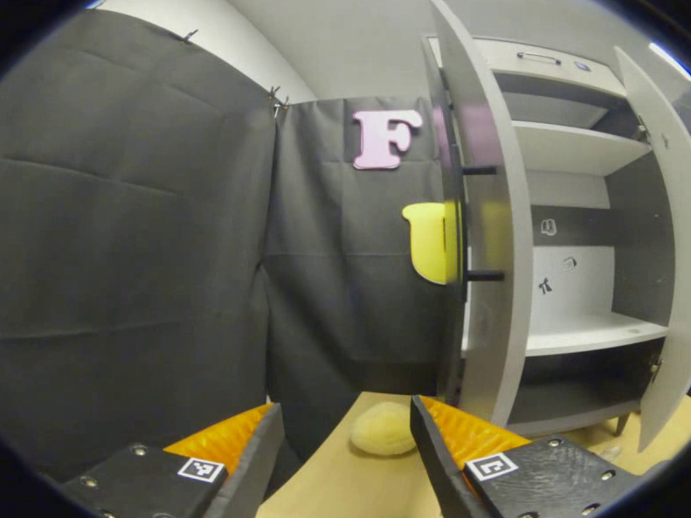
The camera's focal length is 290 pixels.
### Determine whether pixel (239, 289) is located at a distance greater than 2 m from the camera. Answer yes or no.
No

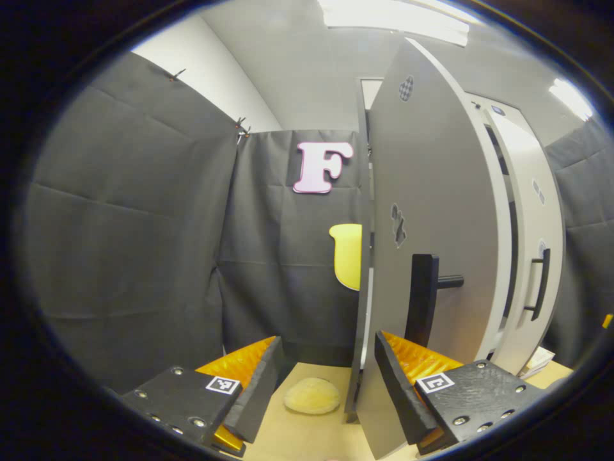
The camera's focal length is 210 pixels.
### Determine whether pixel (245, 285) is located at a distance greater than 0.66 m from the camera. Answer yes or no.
Yes

